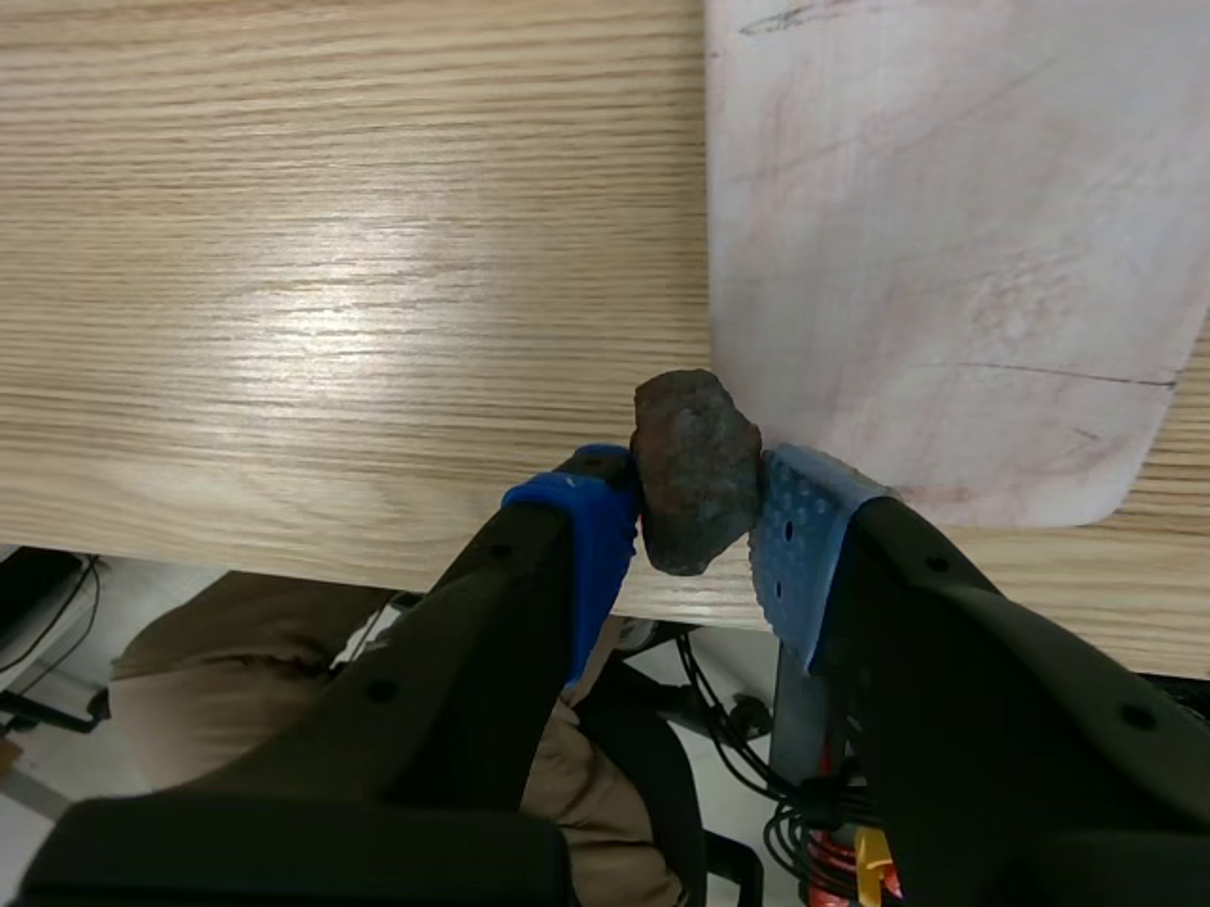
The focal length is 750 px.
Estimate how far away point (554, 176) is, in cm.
11.1
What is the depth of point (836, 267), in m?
0.10
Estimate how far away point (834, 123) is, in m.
0.09
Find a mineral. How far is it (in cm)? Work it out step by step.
Position in the image: (694, 469)
Edges: (685, 370), (713, 559)
Size in pixels = sqrt((713 - 685)^2 + (559 - 370)^2) = 191 px
Real size: about 3.4 cm
Distance from the camera = focal length * real size / size in pixels = 750 * 3.4 / 191 = 13.4 cm
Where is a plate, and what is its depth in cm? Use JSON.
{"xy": [946, 227], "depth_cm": 9.4}
